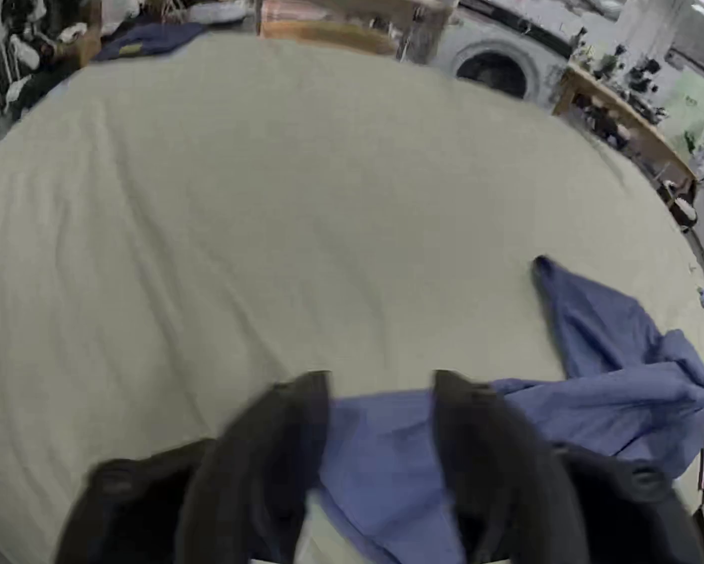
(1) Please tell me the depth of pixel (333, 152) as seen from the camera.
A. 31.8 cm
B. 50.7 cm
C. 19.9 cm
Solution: A. 31.8 cm
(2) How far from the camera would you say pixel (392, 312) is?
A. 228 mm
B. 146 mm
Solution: A. 228 mm
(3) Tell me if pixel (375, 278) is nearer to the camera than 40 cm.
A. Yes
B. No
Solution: A. Yes
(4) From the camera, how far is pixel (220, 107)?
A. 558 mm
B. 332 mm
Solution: B. 332 mm
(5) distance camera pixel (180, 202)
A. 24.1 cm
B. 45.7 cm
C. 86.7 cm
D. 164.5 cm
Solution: A. 24.1 cm
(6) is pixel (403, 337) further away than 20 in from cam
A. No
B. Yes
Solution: A. No
